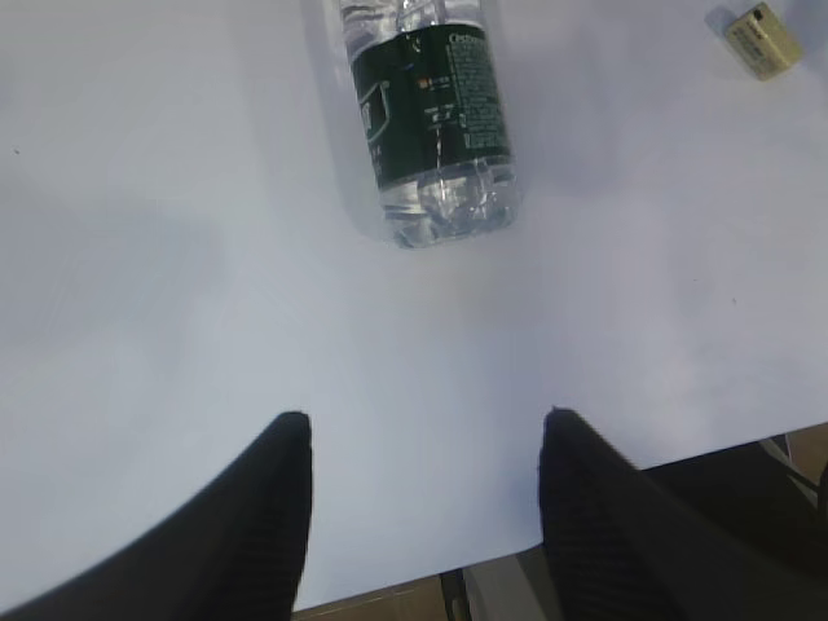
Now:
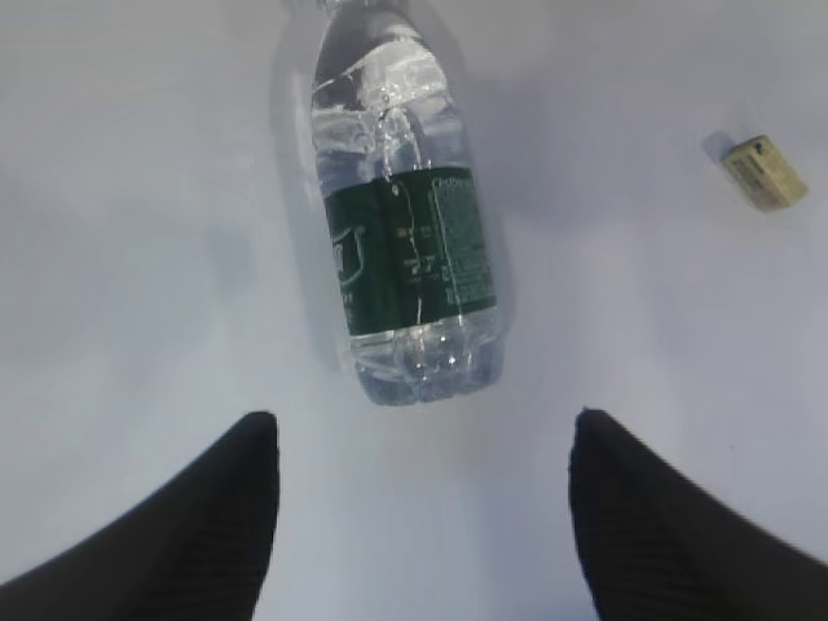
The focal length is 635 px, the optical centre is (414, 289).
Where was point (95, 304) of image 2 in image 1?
[149, 175]
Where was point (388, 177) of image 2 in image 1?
[409, 34]
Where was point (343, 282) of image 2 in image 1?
[371, 138]
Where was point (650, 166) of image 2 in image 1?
[655, 39]
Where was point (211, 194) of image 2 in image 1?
[248, 74]
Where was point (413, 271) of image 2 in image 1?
[433, 118]
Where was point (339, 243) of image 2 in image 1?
[367, 102]
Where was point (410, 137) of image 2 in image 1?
[430, 1]
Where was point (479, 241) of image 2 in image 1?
[493, 96]
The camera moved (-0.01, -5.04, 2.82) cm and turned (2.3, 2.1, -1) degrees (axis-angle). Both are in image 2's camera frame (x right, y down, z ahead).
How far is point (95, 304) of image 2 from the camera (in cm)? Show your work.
Match in image 1: (149, 175)
Lens distortion: small
Without the rotation = (149, 175) rotated by (-2.3, -2.1, 1) degrees = (125, 195)
Parallax in y = 195 - 304 = -109 px
Pixels from centre = 195 - 289 = -94 px
Depth = (focal length * move down - pixels from centre * move ahead) / parallax = (635 * (-5.04) - (-94) * 2.82) / (-109) = (-3200.4 - (-265.08)) / (-109) = -2935.32 / (-109) = 26.9 cm
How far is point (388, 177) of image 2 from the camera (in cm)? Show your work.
Match in image 1: (409, 34)
Lens distortion: small
Without the rotation = (409, 34) rotated by (-2.3, -2.1, 1) degrees = (390, 63)
Parallax in y = 63 - 177 = -114 px
Pixels from centre = 63 - 289 = -226 px
Depth = (focal length * move down - pixels from centre * move ahead) / parallax = (635 * (-5.04) - (-226) * 2.82) / (-114) = (-3200.4 - (-637.32)) / (-114) = -2563.08 / (-114) = 22.5 cm
